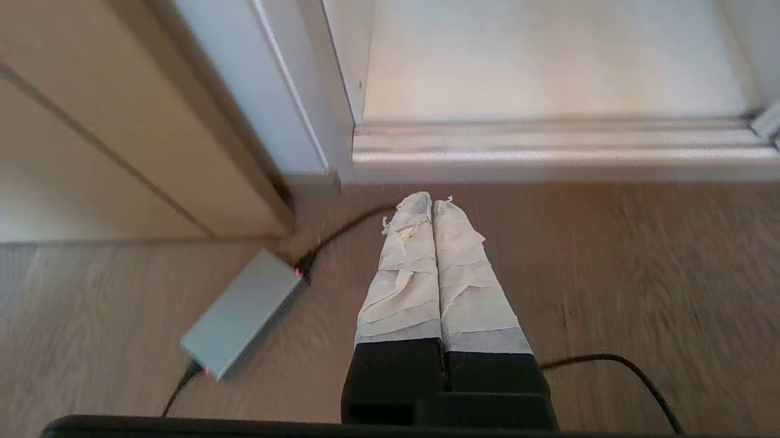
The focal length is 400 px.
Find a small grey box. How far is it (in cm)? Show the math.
Position in the image: (228, 326)
Endpoints: (198, 362), (285, 263)
Size in pixels = √((285 − 198)² + (362 − 263)²) = 132 px
Physical size ≈ 21.0 cm
Distance = focal length × physical size / size in pixels = 400 × 21.0 / 132 = 63.6 cm
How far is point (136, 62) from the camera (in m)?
0.38
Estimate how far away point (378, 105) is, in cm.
82.9
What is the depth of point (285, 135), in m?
0.66
